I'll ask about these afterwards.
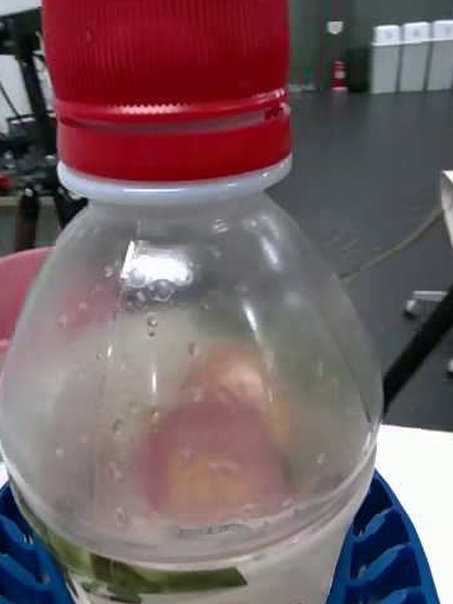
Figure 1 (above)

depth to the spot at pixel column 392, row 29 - 5.67m
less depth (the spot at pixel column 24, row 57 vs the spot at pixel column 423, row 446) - The spot at pixel column 423, row 446
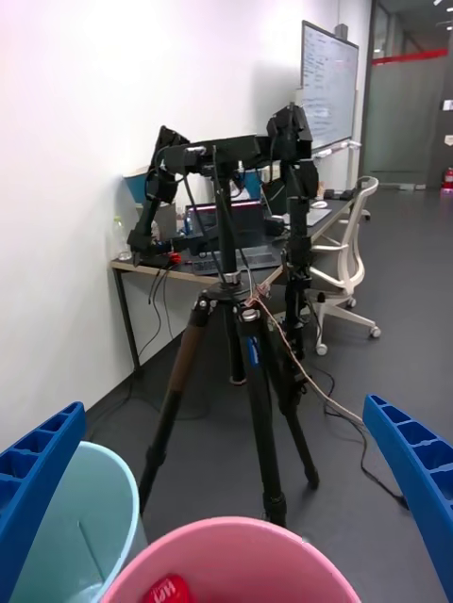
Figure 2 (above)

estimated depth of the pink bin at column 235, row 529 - 0.26m
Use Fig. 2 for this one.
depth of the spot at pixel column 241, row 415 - 1.76m
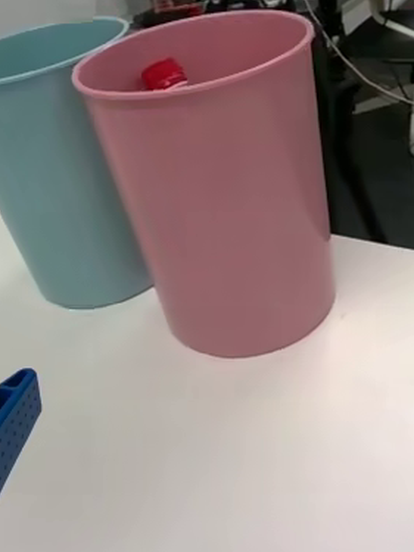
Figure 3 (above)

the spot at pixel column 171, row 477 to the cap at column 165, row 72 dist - 0.29m
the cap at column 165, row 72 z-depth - 0.43m
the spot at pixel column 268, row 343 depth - 0.44m
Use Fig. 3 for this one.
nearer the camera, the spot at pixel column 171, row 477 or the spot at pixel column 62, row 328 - The spot at pixel column 171, row 477
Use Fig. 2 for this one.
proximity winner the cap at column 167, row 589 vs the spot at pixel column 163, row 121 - The cap at column 167, row 589
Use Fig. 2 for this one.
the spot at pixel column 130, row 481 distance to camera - 0.29m
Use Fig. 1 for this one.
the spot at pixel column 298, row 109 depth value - 5.63m
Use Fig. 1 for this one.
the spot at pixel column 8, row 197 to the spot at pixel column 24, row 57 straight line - 0.93m
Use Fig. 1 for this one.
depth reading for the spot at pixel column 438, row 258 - 2.55m
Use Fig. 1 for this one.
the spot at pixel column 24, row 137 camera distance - 1.21m
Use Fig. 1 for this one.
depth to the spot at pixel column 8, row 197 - 1.69m
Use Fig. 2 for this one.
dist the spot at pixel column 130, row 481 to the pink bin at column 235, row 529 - 0.09m
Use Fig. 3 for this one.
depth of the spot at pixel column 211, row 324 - 0.44m
